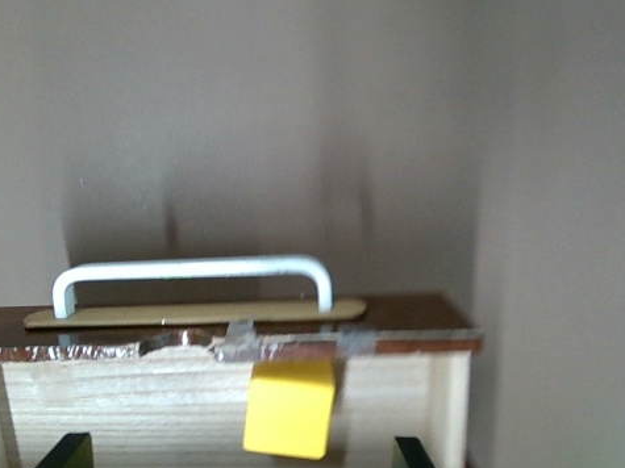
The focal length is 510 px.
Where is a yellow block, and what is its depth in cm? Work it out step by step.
Position in the image: (291, 393)
Endpoints: (249, 401), (331, 411)
Apparent size = √((331 - 249)² + (411 - 401)²) = 83 px
Real size ≈ 5.0 cm
Depth = focal length · real size / apparent size = 510 · 5.0 / 83 = 30.7 cm
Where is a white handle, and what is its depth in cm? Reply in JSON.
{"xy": [270, 264], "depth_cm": 29.5}
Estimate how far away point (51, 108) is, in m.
0.424
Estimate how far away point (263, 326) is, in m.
0.285
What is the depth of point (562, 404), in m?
0.482
